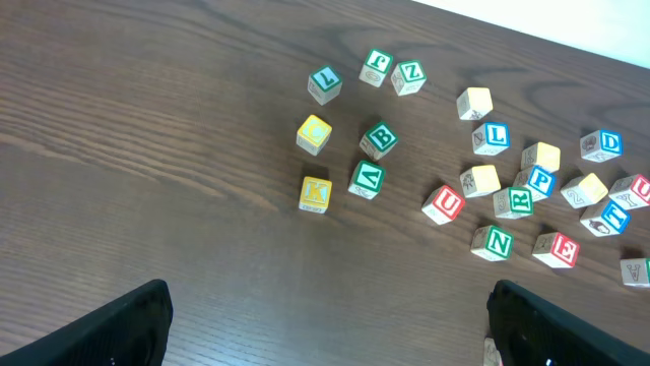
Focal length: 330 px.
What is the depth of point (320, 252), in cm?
36.3
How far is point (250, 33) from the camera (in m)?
0.430
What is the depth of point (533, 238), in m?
0.400
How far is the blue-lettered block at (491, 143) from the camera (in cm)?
40.0
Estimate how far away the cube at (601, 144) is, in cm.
43.3
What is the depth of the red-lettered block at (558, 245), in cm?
38.8
